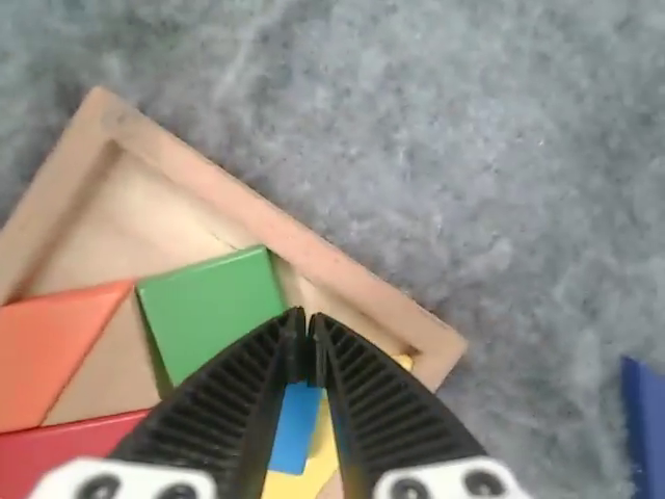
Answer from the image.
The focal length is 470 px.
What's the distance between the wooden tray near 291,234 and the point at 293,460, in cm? roughly 6.1 cm
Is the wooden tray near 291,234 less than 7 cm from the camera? Nope.
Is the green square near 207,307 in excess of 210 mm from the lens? Nope.
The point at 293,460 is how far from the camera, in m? The camera is 0.127 m from the point at 293,460.
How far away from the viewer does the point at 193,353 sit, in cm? Estimated at 12.7 cm.
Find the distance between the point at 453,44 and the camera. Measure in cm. Roughly 13.0 cm.
